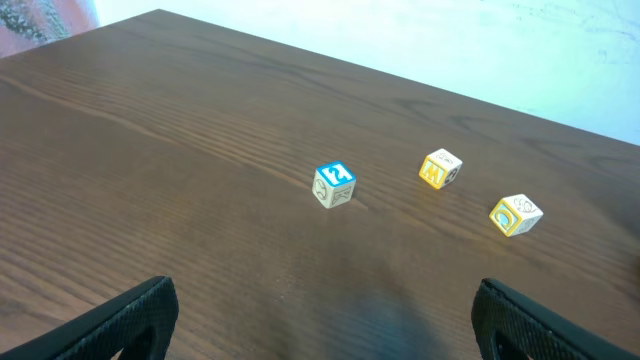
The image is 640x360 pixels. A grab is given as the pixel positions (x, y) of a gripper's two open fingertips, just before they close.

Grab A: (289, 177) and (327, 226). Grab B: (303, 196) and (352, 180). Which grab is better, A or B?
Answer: B

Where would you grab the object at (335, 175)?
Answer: [[309, 171], [349, 216]]

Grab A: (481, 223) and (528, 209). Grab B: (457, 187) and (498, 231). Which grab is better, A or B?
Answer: A

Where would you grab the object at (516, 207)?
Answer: [[487, 199], [540, 244]]

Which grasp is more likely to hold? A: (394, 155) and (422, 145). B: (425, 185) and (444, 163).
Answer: B

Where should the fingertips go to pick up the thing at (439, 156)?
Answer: [[419, 164], [450, 188]]

